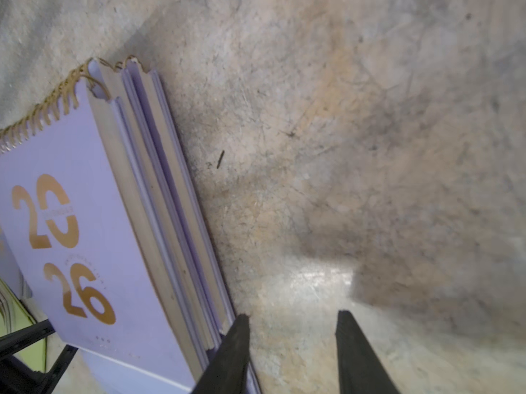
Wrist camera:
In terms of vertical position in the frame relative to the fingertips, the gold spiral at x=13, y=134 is further up.
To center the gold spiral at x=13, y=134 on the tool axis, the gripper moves 13.7cm to the left and 5.9cm up.
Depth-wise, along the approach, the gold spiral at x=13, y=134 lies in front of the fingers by 5.5cm.
